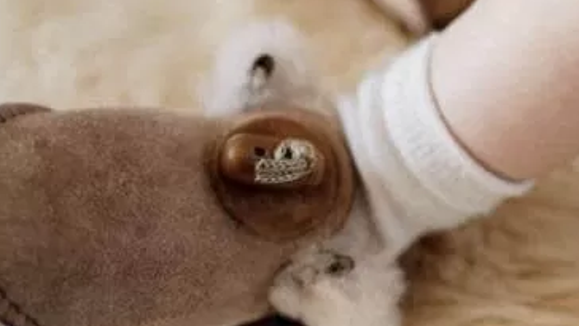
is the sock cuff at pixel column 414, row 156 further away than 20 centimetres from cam Yes.
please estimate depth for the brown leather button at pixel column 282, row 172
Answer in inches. 17.7 inches.
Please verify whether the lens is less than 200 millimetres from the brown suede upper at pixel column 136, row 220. No.
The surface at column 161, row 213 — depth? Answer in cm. 44.4 centimetres.
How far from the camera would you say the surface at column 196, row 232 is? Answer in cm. 44.6 centimetres.
